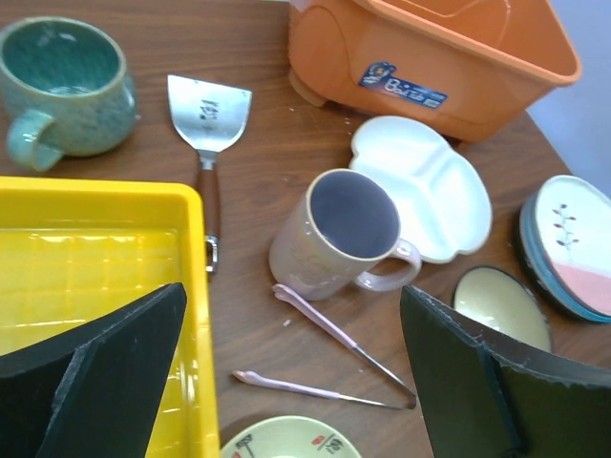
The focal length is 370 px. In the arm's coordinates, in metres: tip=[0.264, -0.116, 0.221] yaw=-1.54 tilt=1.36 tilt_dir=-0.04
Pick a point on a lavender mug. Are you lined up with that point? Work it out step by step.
Lavender mug: pixel (342, 228)
Going straight down, the gripper lands at: (217, 371)
Gap right in the picture ≈ 0.101 m
Gap up in the picture ≈ 0.136 m
Picture right, in the arm's axes = (cos(yaw), sin(yaw)) = (cos(-1.54), sin(-1.54)) = (0.031, -1.000)
Picture up, in the arm's axes = (-sin(yaw), cos(yaw)) = (1.000, 0.031)
Move = gap right · picture right + gap up · picture up = 0.101 · (0.031, -1.000) + 0.136 · (1.000, 0.031) = (0.139, -0.097) m
Goal = tip + move = (0.264, -0.116) + (0.139, -0.097) = (0.403, -0.213) m
Distance to move = √(0.139² + (-0.097)²) = 0.169 m
Lined up (within 0.02 m)? 0.169 ≥ 0.02, so no
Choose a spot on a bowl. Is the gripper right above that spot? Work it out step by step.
Bowl: pixel (489, 296)
Going straight down, the gripper lands at: (217, 371)
Gap right in the picture ≈ 0.292 m
Gap up in the picture ≈ 0.092 m
Picture right, in the arm's axes = (cos(yaw), sin(yaw)) = (cos(-1.54), sin(-1.54)) = (0.031, -1.000)
Picture up, in the arm's axes = (-sin(yaw), cos(yaw)) = (1.000, 0.031)
Move = gap right · picture right + gap up · picture up = 0.292 · (0.031, -1.000) + 0.092 · (1.000, 0.031) = (0.101, -0.289) m
Goal = tip + move = (0.264, -0.116) + (0.101, -0.289) = (0.365, -0.405) m
Distance to move = √(0.101² + (-0.289)²) = 0.306 m
Lined up (within 0.02 m)? 0.306 ≥ 0.02, so no
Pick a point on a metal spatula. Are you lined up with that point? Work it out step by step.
Metal spatula: pixel (208, 112)
Going straight down, the gripper lands at: (217, 371)
Gap right in the picture ≈ -0.047 m
Gap up in the picture ≈ 0.270 m
Picture right, in the arm's axes = (cos(yaw), sin(yaw)) = (cos(-1.54), sin(-1.54)) = (0.031, -1.000)
Picture up, in the arm's axes = (-sin(yaw), cos(yaw)) = (1.000, 0.031)
Move = gap right · picture right + gap up · picture up = -0.047 · (0.031, -1.000) + 0.270 · (1.000, 0.031) = (0.269, 0.055) m
Goal = tip + move = (0.264, -0.116) + (0.269, 0.055) = (0.533, -0.061) m
Distance to move = √(0.269² + 0.055²) = 0.275 m
Lined up (within 0.02 m)? 0.275 ≥ 0.02, so no
